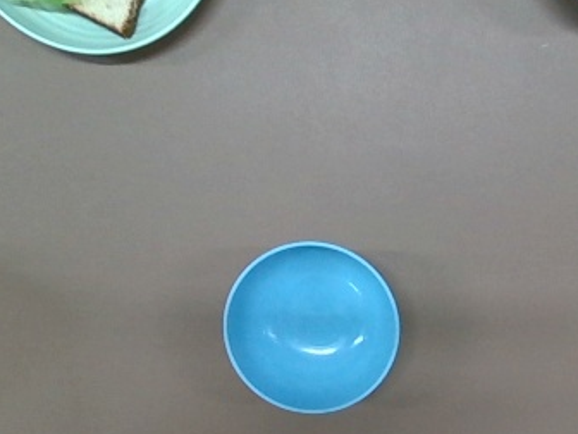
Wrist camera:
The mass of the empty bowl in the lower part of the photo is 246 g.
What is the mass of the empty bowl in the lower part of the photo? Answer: 246 g
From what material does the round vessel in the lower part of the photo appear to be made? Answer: It appears to be made of smooth, glossy plastic or a similar glazed material.
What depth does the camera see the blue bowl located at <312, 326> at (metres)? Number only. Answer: 0.547
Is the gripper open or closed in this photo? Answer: No part of the gripper is visible in this photo, so its state cannot be determined.
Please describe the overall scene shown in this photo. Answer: The photo looks down on a plain grey-brown surface with an empty blue bowl in its lower part. At the top left, a pale green plate holding a piece of bread and something leafy and green is partly in view. A small part of a dark object is visible at the top right corner.
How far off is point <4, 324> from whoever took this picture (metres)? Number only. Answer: 0.591
